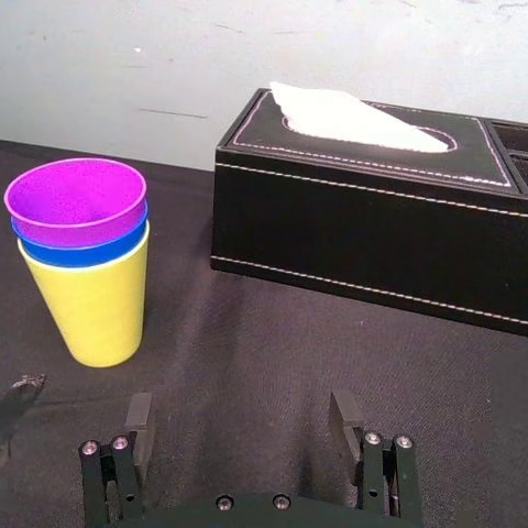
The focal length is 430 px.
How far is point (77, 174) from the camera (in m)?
0.220
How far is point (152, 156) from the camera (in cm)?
74.4
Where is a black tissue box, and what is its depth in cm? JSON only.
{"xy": [450, 235], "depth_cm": 25.1}
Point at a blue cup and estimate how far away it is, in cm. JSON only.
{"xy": [64, 257], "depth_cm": 18.8}
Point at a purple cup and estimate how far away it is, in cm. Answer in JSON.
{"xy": [81, 202], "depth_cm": 23.1}
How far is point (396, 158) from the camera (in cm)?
25.8
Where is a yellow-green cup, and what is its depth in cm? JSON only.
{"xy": [96, 301], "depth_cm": 21.0}
